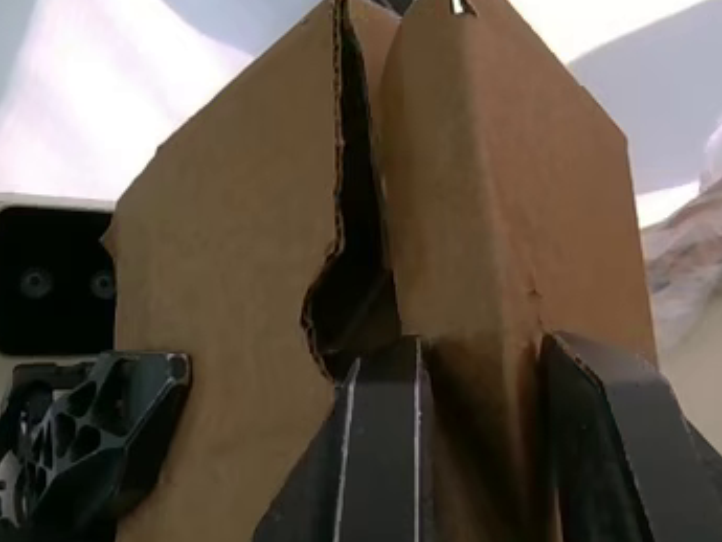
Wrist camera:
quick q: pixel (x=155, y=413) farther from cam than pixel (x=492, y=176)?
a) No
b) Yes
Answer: b) Yes
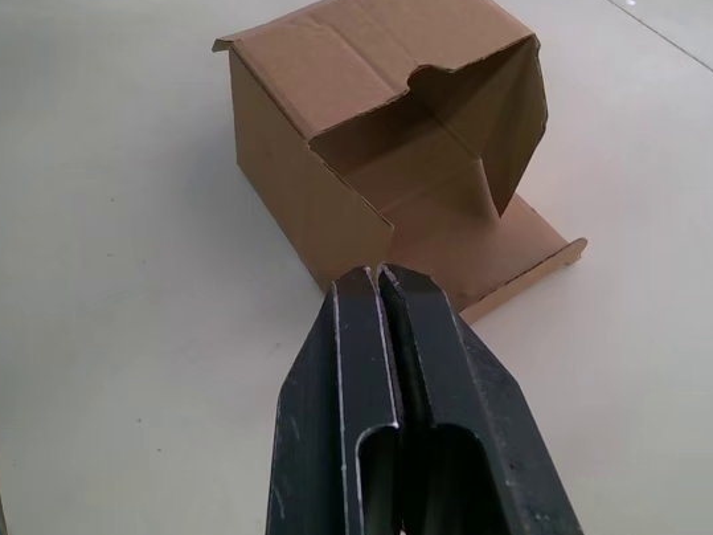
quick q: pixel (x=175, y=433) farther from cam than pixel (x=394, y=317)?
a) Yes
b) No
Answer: a) Yes
